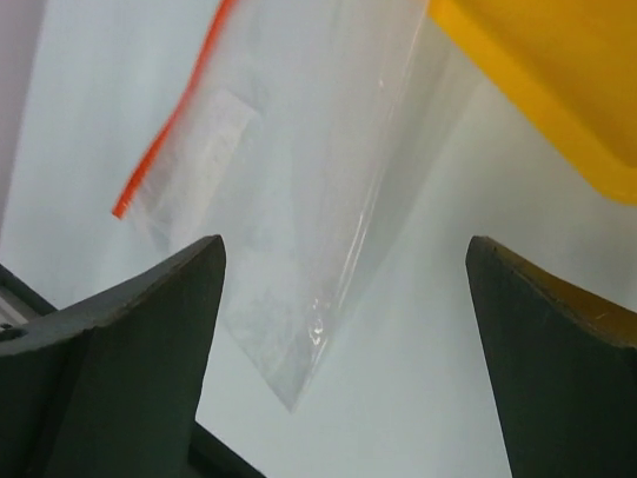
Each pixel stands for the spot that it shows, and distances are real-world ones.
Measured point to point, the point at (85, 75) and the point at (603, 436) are 27 in apart.
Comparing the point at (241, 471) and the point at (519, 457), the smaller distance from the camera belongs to the point at (519, 457).
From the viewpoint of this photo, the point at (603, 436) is 3 in away.
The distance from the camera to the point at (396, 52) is 13 in.
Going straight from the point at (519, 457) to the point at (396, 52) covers 11 in.
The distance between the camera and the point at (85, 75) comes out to 23 in.
